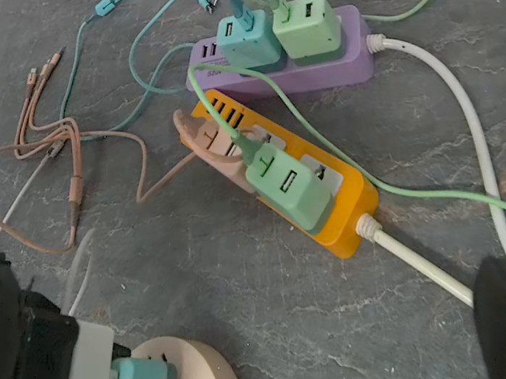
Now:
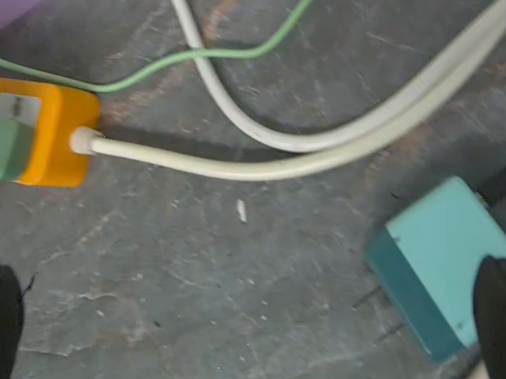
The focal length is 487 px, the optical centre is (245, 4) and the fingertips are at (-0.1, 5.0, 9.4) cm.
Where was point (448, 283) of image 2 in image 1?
out of view
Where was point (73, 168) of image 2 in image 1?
[349, 244]
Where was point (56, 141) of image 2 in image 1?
[350, 219]
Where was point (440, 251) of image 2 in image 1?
out of view
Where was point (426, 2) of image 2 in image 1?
out of view
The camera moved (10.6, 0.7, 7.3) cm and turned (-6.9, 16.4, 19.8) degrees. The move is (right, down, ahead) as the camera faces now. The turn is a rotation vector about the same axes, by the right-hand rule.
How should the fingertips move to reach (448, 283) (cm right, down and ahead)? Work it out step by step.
In image 1: out of view, so can't triangulate
Depth ≈ 16.4 cm
Right of the camera ≈ 6.9 cm
Down from the camera ≈ 8.8 cm
Offset = (right, down, depth) − fingertips = (6.9, 8.8, 16.4) − (-0.1, 5.0, 9.4) = (7.0, 3.8, 7.0) cm
If I closed now, would that point be between the fingertips? no
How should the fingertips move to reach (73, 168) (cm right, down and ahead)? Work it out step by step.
In image 1: (349, 244)
Lens distortion: small
With the camera's turn undone = (349, 244) rotated by (6.9, -16.4, -19.8) degrees = (268, 146)
Shift in x = 268 − 73 = 195 px
Pixels from centre = 268 − 245 = 23 px
Depth = (focal length × move right − pixels from centre × move ahead) ÷ shift = (487 × 10.6 − 23 × 7.3) ÷ 195 = (5162.2 − 167.9) ÷ 195 = 4994.3 ÷ 195 = 25.6 cm
Right of the camera ≈ -9.0 cm
Down from the camera ≈ 8.1 cm
Offset = (right, down, depth) − fingertips = (-9.0, 8.1, 25.6) − (-0.1, 5.0, 9.4) = (-8.9, 3.1, 16.2) cm
If I closed now, would that point be between the fingertips? no
